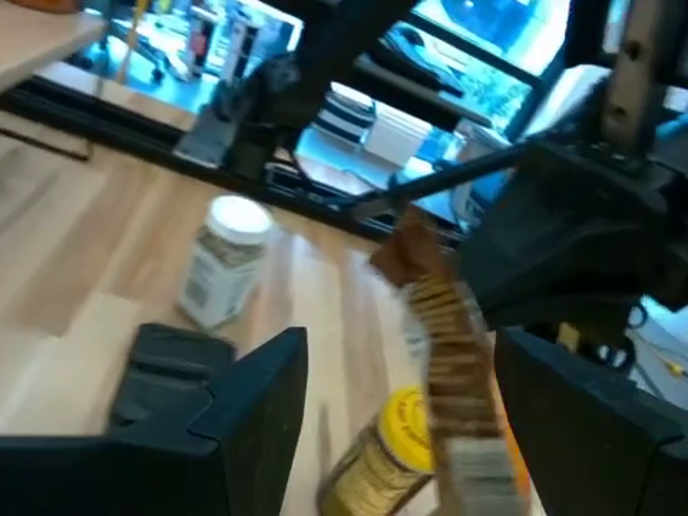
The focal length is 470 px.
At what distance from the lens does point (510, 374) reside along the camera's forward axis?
0.303 feet

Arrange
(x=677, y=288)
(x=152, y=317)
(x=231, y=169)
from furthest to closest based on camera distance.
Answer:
1. (x=231, y=169)
2. (x=152, y=317)
3. (x=677, y=288)

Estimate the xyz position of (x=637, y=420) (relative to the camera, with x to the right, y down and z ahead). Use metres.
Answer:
(0.038, 0.021, 0.059)

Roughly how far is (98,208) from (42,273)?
10.4 cm

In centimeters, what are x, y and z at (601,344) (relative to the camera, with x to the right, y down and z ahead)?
(10.4, 3.5, 18.4)

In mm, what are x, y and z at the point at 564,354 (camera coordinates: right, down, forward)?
(39, 17, 81)

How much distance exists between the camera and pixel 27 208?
0.41 m

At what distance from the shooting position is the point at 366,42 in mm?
437

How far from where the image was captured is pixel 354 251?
0.59 metres

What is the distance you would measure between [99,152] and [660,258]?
0.54m

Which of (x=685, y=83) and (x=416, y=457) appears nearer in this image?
(x=685, y=83)

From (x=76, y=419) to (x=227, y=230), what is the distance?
0.499ft

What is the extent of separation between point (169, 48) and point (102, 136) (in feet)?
9.42

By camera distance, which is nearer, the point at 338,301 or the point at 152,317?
the point at 152,317

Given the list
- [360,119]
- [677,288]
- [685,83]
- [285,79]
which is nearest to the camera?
[685,83]

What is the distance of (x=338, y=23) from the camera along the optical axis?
42.5 cm

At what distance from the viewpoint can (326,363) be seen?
415 millimetres

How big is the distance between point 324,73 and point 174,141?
0.22 metres

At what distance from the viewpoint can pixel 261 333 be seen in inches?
16.16

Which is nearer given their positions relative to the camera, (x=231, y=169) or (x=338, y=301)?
(x=338, y=301)

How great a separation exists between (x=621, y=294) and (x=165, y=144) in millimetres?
526

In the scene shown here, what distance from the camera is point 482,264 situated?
16.3cm

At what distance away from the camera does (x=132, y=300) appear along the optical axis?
0.38 m
